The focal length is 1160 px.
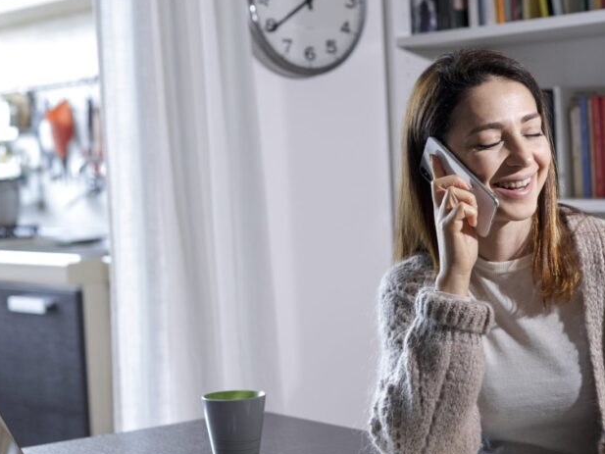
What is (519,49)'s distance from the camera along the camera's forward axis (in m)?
3.44

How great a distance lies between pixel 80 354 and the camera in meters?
2.91

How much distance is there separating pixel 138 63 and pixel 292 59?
1.54ft

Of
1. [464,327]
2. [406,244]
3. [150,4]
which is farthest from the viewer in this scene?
[150,4]

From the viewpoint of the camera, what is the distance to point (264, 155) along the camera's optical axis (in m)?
3.11

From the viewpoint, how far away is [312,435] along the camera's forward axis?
162 cm

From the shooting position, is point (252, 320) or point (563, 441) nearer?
point (563, 441)

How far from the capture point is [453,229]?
61.0 inches

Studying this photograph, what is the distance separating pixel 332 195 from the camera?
10.7 ft

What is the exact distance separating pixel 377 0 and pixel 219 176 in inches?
30.2

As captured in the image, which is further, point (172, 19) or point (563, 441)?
point (172, 19)

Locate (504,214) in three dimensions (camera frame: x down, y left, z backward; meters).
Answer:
(-0.02, -0.28, -1.62)

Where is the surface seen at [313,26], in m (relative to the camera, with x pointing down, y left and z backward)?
(-0.54, -0.03, -3.17)

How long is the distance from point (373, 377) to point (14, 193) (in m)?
1.54

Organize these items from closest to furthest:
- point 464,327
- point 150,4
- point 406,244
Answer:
point 464,327 < point 406,244 < point 150,4

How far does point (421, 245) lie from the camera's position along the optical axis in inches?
68.7

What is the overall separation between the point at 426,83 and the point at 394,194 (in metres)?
1.67

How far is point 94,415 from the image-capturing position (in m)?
2.90

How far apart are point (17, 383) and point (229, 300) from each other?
620 mm

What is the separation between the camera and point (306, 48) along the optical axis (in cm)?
316

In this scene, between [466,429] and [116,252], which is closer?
[466,429]

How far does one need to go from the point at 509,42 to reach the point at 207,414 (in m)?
2.16

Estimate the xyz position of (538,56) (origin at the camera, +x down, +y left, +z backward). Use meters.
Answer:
(-0.50, -0.70, -3.41)
